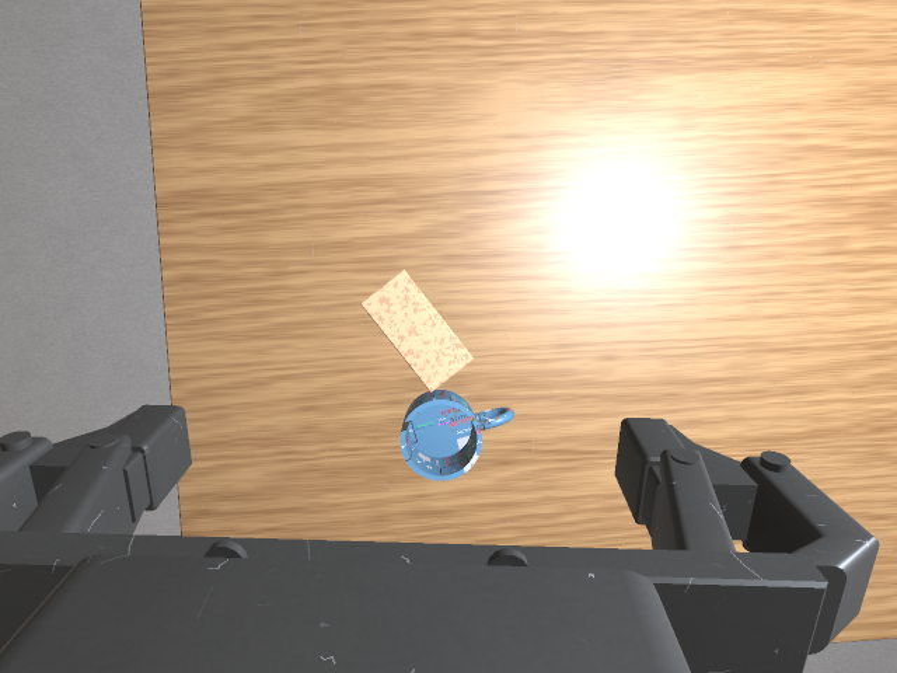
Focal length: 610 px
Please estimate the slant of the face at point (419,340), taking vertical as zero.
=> 90 degrees
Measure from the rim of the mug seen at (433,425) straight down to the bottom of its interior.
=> 65mm
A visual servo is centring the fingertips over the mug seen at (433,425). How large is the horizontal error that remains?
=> 109mm
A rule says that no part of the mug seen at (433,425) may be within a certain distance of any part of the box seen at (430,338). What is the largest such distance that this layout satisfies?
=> 25mm
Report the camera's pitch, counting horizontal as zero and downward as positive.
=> 86 degrees
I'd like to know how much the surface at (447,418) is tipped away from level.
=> 0 degrees
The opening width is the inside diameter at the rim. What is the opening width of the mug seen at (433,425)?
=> 70mm
